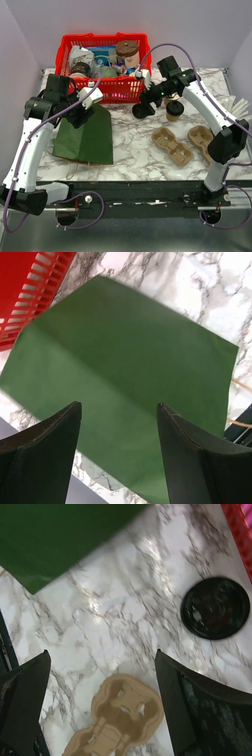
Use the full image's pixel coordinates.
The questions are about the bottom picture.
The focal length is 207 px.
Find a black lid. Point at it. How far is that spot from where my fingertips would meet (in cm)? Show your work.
Where the fingertips would meet: at (102, 658), depth ≈ 14.9 cm
Black lid: at (215, 607), depth ≈ 30.0 cm
Ahead = object depth - fingertip depth = 30.0 - 14.9 = 15.1 cm
Right of the fingertips ≈ 16.0 cm
Down from the fingertips ≈ -5.4 cm
Distance = √(ahead² + right² + down²) = √(15.1² + 16.0² + (-5.4)²) = 22.7 cm
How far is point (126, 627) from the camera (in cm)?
35.4
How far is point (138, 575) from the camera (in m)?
0.342
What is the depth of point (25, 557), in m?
0.329
